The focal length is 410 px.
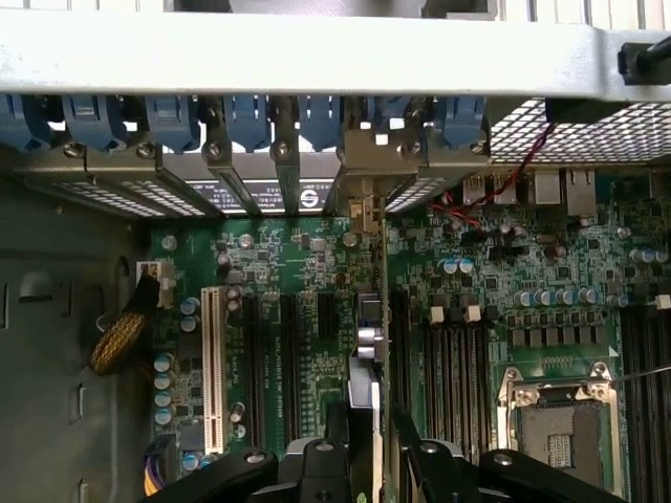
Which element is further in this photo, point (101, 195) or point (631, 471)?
point (631, 471)

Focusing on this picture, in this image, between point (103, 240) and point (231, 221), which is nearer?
point (103, 240)

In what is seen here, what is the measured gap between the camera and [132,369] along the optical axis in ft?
0.700

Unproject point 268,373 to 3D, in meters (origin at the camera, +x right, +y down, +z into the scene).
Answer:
(-0.037, 0.065, 0.230)

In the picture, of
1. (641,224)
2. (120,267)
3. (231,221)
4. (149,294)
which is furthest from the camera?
(641,224)

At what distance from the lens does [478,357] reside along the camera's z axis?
0.238 metres

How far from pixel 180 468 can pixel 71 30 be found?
215mm

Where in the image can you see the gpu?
(366,357)

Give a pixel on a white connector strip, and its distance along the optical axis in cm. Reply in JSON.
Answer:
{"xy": [212, 367], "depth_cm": 21.8}

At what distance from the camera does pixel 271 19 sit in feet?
0.273

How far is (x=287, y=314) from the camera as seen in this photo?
0.758 feet

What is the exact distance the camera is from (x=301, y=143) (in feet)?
0.403

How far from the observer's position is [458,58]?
8.7 centimetres

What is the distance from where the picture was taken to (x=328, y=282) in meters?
0.236

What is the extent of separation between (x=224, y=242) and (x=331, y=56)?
16.3cm

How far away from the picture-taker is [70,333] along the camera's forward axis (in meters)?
0.161

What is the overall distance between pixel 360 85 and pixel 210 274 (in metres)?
0.169

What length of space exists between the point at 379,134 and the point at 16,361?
134mm

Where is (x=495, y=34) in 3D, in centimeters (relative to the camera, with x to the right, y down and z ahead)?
(3.5, -4.8, 8.8)
